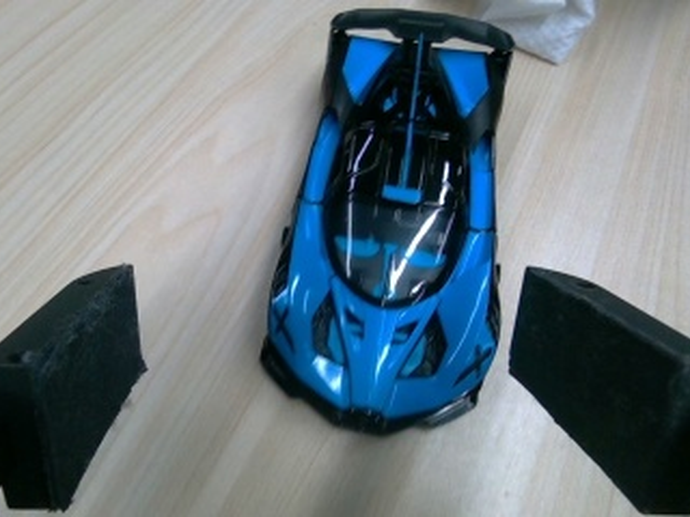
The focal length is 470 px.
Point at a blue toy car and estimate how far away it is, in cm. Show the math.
Location: (380, 343)
Endpoints: (294, 206), (494, 236)
Size in the image = √((494 - 294)² + (236 - 206)²) = 202 px
Real size ≈ 6.3 cm
Depth = focal length · real size / size in the image = 470 · 6.3 / 202 = 14.7 cm
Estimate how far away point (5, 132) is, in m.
0.200
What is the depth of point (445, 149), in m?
0.154
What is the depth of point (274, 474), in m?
0.137
